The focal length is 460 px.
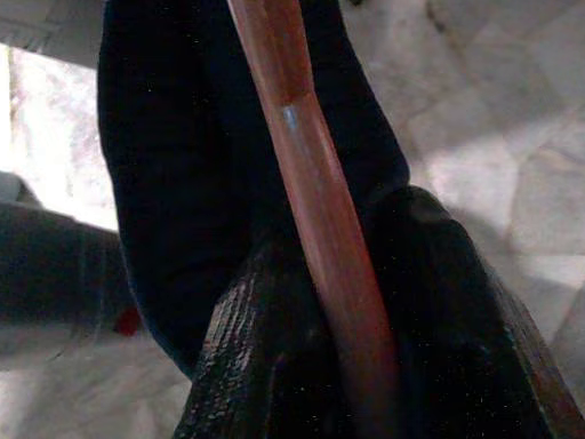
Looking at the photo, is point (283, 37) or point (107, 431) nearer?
point (283, 37)

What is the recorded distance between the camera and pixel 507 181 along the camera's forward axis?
78.6cm

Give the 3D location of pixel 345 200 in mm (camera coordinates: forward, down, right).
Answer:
(69, -3, 8)

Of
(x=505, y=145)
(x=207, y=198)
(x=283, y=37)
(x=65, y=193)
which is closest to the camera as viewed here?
(x=283, y=37)

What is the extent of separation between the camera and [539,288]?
73.5cm

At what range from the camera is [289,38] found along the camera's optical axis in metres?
0.06

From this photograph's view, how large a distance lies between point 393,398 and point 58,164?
1.08 metres

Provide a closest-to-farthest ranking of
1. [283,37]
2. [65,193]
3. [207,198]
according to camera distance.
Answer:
[283,37] < [207,198] < [65,193]

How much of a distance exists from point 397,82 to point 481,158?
0.21 meters

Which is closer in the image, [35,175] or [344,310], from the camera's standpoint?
[344,310]

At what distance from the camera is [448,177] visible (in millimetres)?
806

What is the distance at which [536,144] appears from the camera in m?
0.79

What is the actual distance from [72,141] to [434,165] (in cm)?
76.0

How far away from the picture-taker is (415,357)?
0.06 metres

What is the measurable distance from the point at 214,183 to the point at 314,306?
6.2 cm

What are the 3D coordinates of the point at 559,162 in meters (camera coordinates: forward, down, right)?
(0.778, -0.099, 0.470)

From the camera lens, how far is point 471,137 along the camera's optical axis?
0.81 m

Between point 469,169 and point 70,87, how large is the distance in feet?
2.88

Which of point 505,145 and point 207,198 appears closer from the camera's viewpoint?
point 207,198

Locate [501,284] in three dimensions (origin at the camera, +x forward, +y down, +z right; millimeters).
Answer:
(64, 9, 29)

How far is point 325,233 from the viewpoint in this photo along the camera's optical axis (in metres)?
0.07

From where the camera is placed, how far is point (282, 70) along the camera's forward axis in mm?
65
